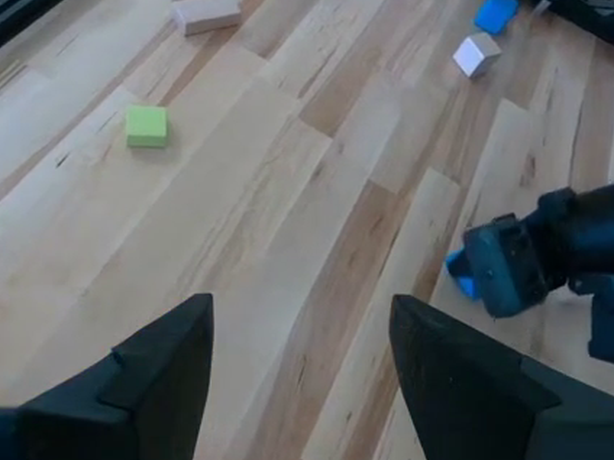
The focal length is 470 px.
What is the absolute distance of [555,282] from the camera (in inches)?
11.79

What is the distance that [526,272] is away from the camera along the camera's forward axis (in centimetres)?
29.4

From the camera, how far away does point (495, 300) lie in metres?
0.30

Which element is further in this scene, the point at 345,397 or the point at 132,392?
the point at 345,397

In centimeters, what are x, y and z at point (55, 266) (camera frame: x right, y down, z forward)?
(-17.3, 2.5, 30.8)

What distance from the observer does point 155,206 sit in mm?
350

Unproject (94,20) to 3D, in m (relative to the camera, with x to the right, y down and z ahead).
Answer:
(-0.192, -0.190, 0.410)

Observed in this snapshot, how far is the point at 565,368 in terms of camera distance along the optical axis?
1.299ft

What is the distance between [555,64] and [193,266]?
1.654 ft

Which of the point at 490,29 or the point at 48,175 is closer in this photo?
the point at 48,175

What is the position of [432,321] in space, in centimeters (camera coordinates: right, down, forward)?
(2.4, 1.8, 9.2)

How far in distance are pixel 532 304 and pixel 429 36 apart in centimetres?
35.7

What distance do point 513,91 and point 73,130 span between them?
17.94 inches

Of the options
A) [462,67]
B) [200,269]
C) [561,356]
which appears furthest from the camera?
[462,67]

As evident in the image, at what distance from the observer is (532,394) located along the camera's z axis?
66 mm

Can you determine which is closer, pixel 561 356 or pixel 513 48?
pixel 561 356

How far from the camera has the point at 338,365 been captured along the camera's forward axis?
33.9 cm

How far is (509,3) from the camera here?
57.0 centimetres

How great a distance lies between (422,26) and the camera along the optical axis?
544mm

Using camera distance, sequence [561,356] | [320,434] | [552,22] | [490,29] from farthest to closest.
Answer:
[552,22]
[490,29]
[561,356]
[320,434]

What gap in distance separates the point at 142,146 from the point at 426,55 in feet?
1.07

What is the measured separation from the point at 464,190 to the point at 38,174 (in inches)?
14.35

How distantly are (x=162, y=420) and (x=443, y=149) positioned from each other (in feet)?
1.45
